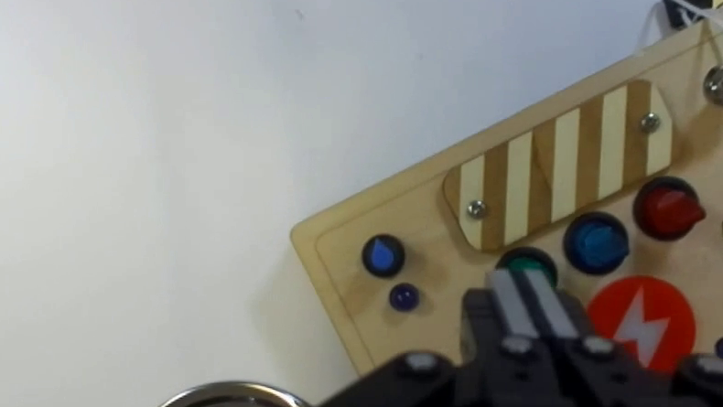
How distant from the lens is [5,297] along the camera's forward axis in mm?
284

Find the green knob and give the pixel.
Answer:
(527, 262)

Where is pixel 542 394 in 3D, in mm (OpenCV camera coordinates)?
(29, 31, 107)

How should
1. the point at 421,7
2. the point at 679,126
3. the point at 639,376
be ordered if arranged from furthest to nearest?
the point at 421,7
the point at 679,126
the point at 639,376

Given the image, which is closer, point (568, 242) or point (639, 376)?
point (639, 376)

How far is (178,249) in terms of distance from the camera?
0.277 meters

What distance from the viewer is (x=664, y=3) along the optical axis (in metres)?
0.254

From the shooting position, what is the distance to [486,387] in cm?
11.6

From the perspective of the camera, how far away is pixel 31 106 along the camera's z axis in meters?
0.282

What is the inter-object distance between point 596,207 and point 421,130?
76 mm

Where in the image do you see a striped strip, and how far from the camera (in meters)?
(563,166), 0.227 meters

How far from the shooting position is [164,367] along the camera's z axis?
27.9cm

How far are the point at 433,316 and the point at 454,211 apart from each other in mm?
38

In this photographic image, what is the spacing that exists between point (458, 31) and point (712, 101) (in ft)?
0.316

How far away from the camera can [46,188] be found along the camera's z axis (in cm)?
28.2

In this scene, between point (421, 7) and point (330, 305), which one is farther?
point (421, 7)

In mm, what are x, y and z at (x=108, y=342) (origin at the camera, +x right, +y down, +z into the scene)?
(-105, 58, 281)

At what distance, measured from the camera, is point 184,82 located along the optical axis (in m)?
0.276

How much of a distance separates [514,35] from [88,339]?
0.213m
